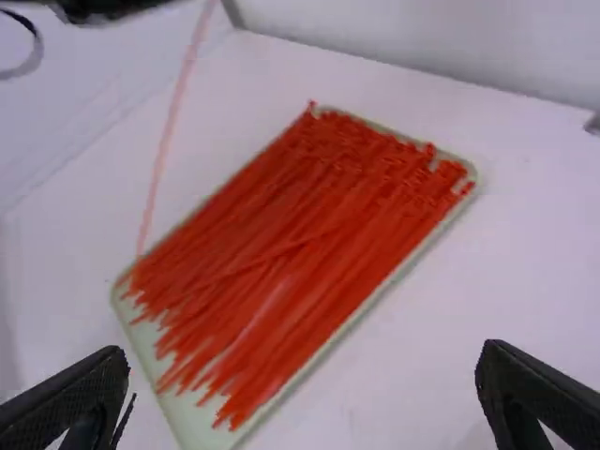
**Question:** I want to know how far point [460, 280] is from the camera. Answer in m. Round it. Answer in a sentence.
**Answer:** The estimated depth of point [460, 280] from the camera is 0.31 m.

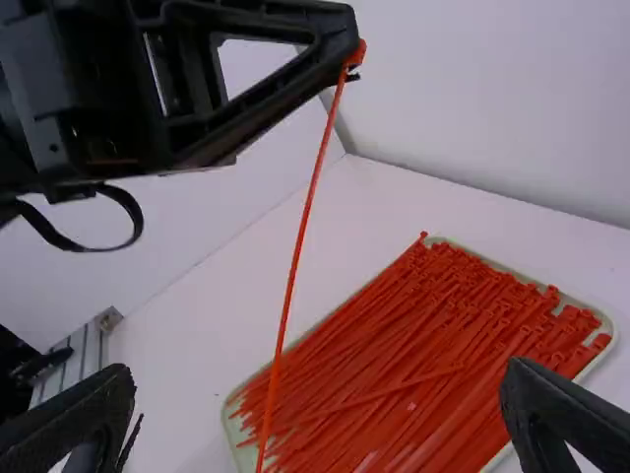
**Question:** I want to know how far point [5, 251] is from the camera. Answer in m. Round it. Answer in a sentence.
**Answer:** The estimated depth of point [5, 251] from the camera is 0.68 m.

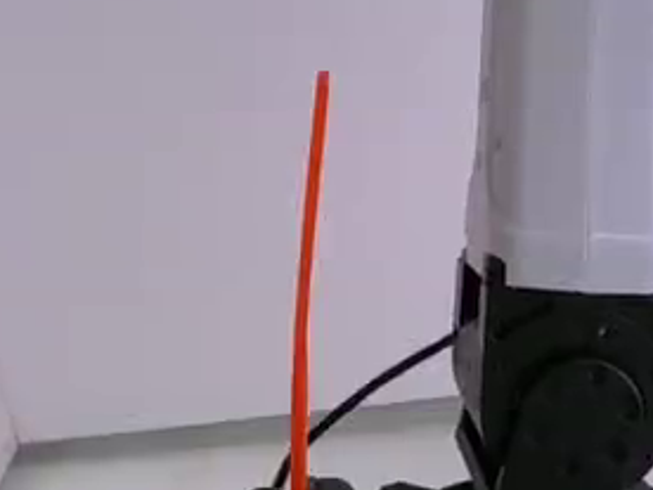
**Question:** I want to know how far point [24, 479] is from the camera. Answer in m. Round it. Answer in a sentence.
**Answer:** The estimated depth of point [24, 479] from the camera is 0.94 m.

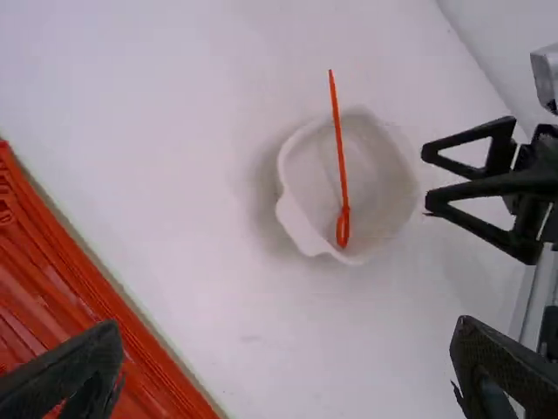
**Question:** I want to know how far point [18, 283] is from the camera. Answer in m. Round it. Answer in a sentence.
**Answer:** The estimated depth of point [18, 283] from the camera is 0.20 m.

